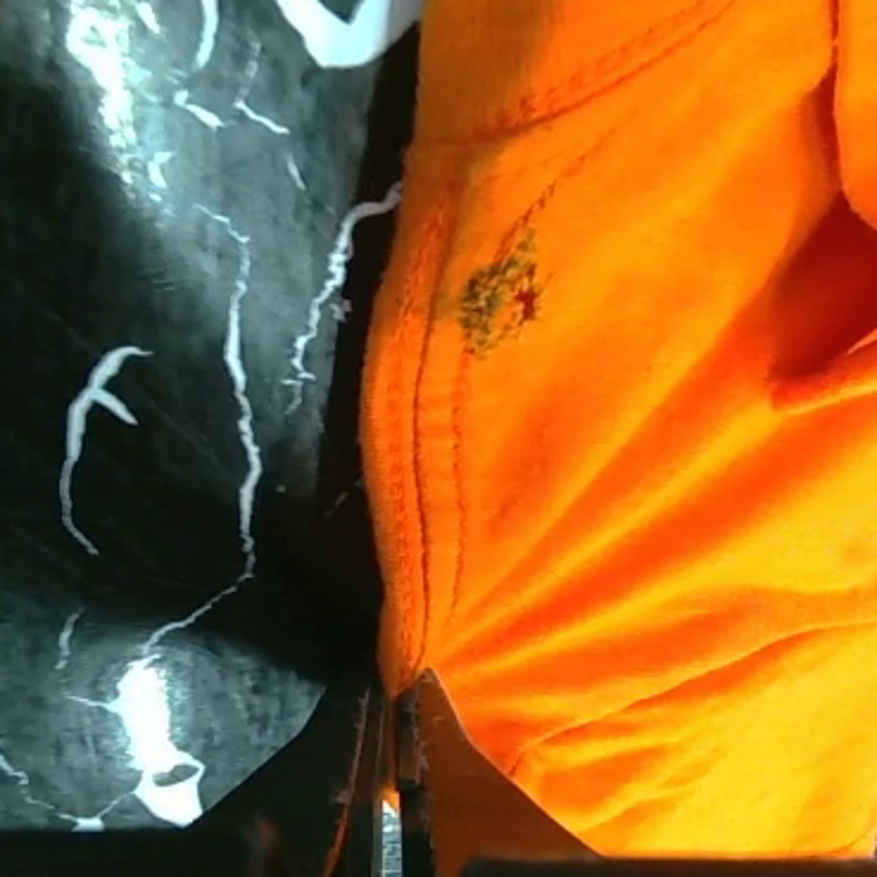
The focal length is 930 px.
Tell me the sideways offset of the orange cloth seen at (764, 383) relative to the end effector. I need it in inches.

right 2.3

How far does the hand need to go straight ahead to be even with the orange cloth? I need it in inches. Digits only.

1.4

